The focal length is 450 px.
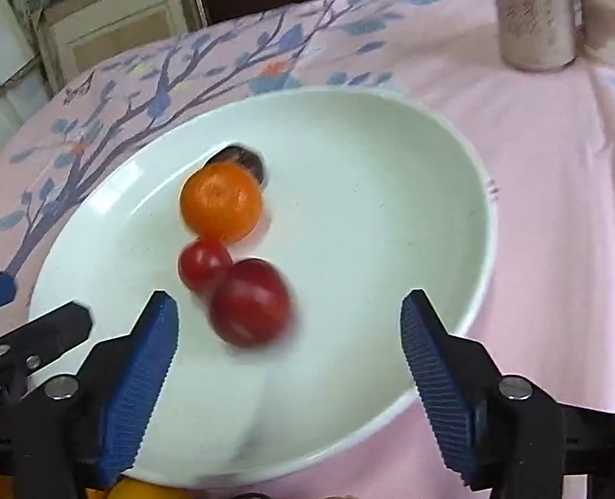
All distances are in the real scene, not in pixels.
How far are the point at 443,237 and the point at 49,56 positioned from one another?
1480 millimetres

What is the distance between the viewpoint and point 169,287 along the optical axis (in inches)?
9.76

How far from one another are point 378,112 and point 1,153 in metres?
0.51

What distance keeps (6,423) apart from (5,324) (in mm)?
266

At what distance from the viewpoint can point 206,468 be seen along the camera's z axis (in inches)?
5.93

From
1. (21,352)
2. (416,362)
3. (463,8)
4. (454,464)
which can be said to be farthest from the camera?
(463,8)

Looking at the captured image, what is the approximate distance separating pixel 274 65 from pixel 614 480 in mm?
414

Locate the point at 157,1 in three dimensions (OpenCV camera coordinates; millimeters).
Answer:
(-402, -649, 1026)

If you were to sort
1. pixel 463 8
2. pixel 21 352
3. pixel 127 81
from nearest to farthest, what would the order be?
pixel 21 352 → pixel 463 8 → pixel 127 81

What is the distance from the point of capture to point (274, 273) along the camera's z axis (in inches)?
7.63

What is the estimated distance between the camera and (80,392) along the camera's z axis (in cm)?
7.6

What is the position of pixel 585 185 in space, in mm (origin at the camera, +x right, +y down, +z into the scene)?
(148, -29, 207)

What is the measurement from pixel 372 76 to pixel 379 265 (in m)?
0.19

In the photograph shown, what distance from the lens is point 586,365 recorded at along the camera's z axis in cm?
15.3

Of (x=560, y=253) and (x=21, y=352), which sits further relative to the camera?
(x=560, y=253)

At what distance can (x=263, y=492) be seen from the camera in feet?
0.54

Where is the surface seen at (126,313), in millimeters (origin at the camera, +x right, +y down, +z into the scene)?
(-102, 39, 243)

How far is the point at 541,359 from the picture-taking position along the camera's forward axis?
16.4cm

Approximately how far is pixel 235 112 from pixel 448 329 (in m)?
0.22

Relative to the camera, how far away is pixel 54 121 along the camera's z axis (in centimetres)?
51.6

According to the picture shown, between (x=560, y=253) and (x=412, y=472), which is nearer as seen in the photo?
(x=412, y=472)

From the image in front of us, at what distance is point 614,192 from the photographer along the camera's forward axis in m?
0.20

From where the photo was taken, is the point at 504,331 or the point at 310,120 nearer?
the point at 504,331
